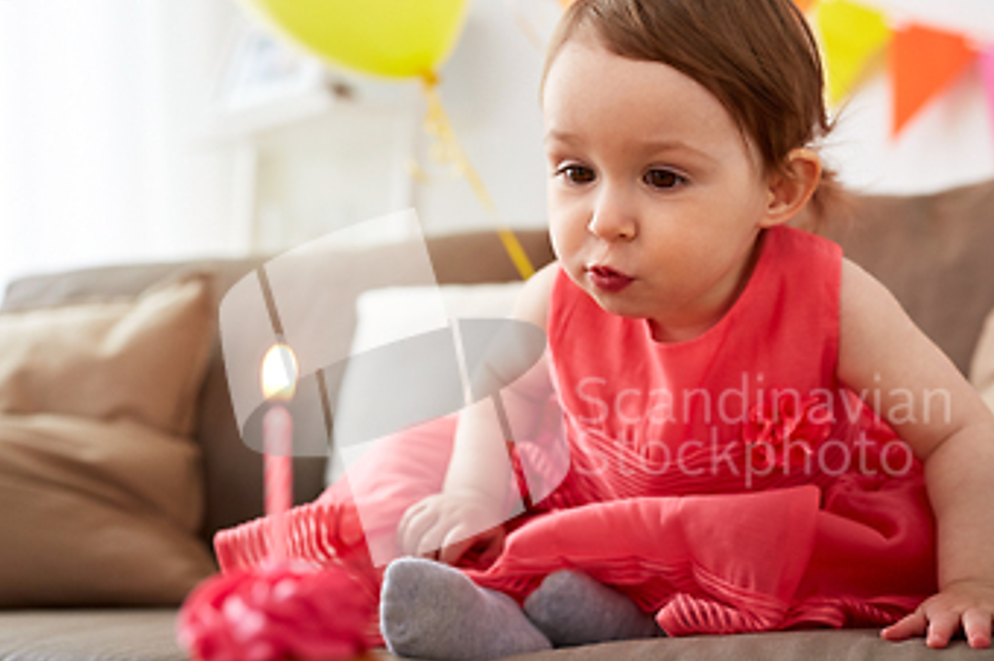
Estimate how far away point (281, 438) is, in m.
0.532
